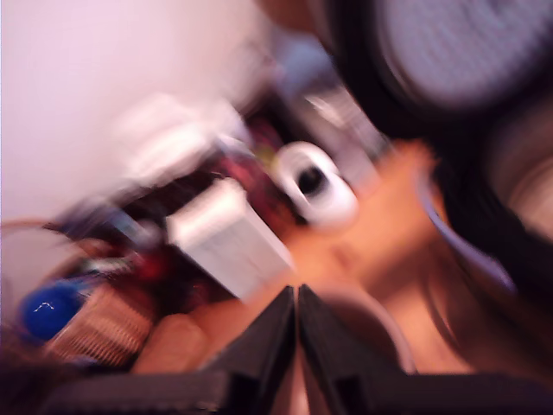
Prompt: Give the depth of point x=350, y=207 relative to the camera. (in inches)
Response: That's 18.5 in.

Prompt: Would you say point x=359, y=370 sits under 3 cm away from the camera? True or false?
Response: False.

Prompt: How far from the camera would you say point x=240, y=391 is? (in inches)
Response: It's about 2.4 in away.

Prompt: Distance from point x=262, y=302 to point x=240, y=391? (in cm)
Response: That's roughly 40.3 cm.

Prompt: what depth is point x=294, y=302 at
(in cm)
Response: Close to 11.7 cm.

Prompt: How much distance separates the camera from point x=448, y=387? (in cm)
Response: It's 5.4 cm away.

